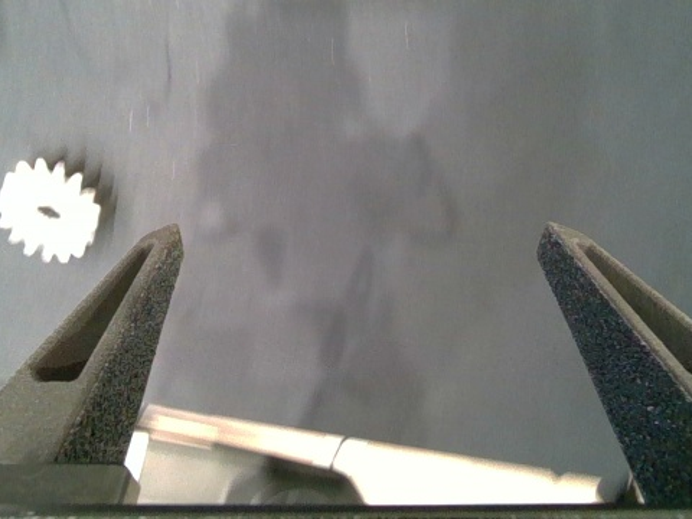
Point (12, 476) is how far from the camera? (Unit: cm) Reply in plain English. Looks like 5.9 cm.
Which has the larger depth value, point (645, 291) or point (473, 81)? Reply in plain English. Point (473, 81) is further.
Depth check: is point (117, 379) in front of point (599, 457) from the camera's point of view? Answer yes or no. yes
